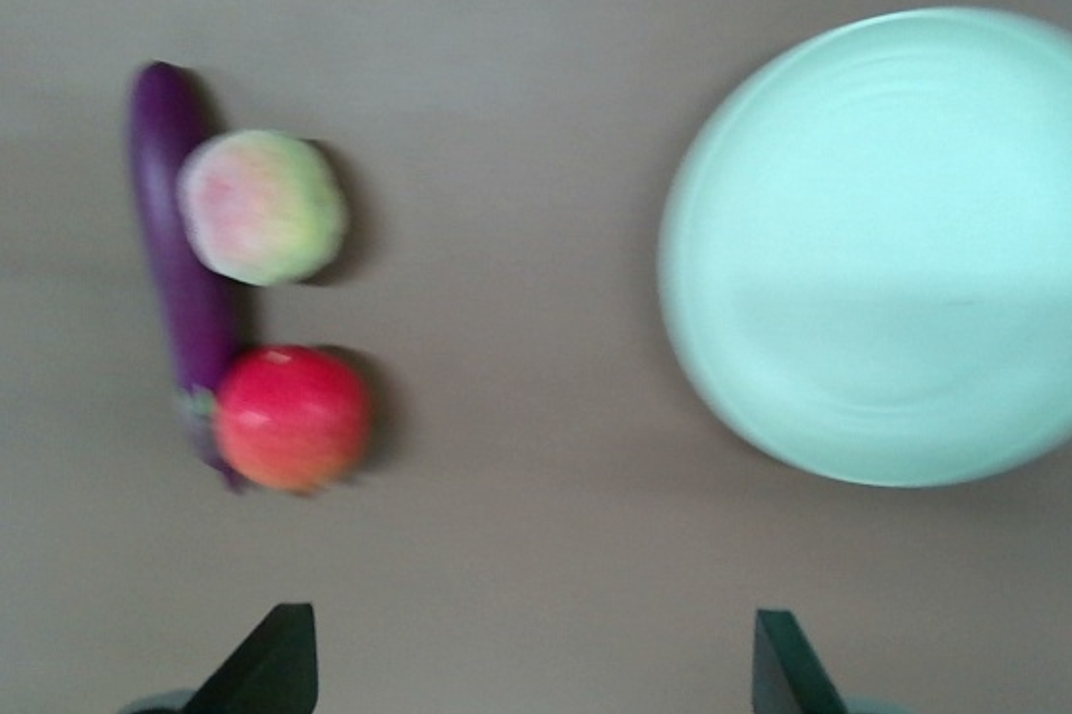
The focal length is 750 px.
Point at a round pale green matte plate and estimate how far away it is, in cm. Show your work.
Pixel: (922, 246)
Edges: (922, 10), (922, 485)
Size in the image = 485 - 10 = 475 px
Actual size ≈ 22.5 cm
Distance from the camera = focal length · actual size / size in the image = 750 · 22.5 / 475 = 35.5 cm
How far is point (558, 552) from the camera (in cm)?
44.3
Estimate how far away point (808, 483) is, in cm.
40.6
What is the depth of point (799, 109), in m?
0.357
